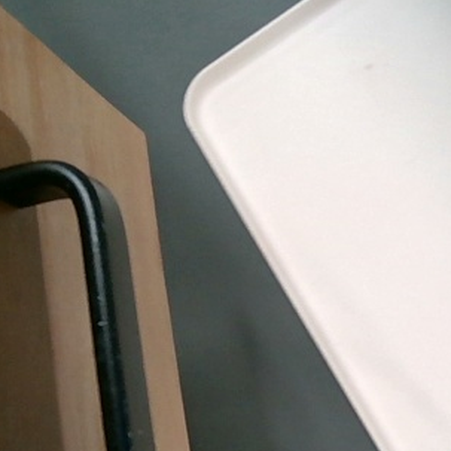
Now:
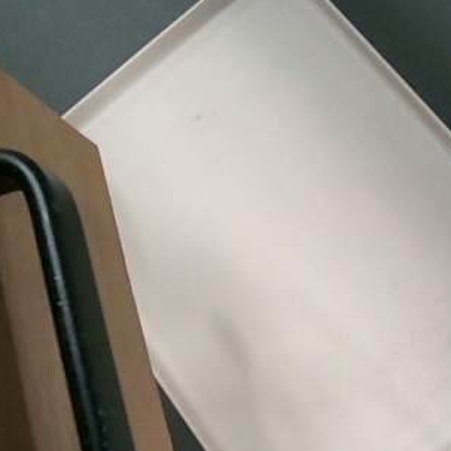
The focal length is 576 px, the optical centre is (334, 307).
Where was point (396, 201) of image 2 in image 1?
out of view
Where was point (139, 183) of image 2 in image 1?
[301, 131]
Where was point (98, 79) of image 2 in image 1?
[266, 20]
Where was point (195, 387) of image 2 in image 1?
[345, 344]
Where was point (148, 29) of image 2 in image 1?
out of view
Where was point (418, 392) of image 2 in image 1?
out of view
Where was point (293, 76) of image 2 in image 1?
out of view
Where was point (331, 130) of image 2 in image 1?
out of view
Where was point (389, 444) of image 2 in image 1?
out of view
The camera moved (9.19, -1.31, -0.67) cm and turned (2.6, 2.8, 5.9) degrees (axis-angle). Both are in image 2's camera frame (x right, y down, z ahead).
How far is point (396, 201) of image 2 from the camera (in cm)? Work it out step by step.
In image 1: out of view, so can't triangulate
Estimated depth: about 41.0 cm
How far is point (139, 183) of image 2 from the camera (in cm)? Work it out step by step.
In image 1: (301, 131)
Lens distortion: small
With the camera's turn undone = (301, 131) rotated by (-2.6, -2.8, -5.9) degrees = (257, 164)
Disparity in x = 257 - 139 = 118 px
Pixels from centre = 257 - 334 = -77 px
Depth = (focal length * move right - pixels from centre * move ahead) / disparity = (576 * 9.19 - (-77) * (-0.67)) / 118 = (5293.44 - 51.59) / 118 = 5241.85 / 118 = 44.4 cm
